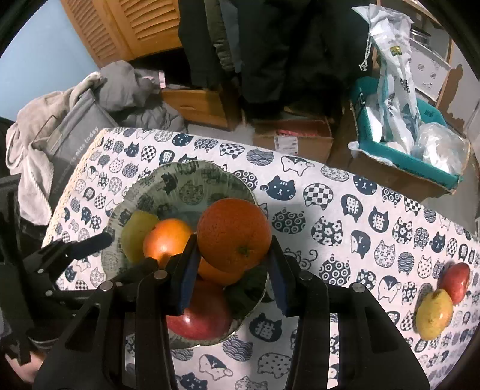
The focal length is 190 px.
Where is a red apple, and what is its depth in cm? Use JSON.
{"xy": [207, 319], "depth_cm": 12.9}
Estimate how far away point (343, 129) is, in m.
0.439
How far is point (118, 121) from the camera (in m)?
0.619
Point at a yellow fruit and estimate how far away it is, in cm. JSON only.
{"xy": [142, 222], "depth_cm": 22.3}
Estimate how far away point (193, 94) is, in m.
0.669
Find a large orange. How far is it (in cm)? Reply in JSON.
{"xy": [234, 236], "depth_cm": 9.5}
